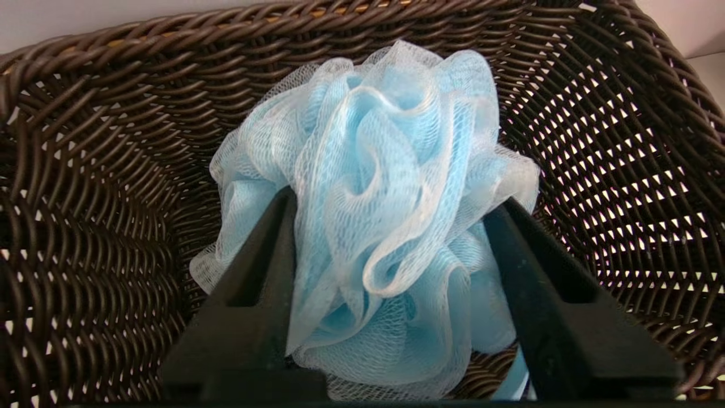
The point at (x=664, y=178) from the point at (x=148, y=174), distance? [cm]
26.4
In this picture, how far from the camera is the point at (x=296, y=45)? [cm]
16.5
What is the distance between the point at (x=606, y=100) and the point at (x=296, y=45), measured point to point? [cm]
16.7
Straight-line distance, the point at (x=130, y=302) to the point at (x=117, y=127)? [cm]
8.0
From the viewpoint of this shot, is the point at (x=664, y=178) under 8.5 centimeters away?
No
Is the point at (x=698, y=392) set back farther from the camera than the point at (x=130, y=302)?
No
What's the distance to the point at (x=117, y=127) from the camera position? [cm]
16.6
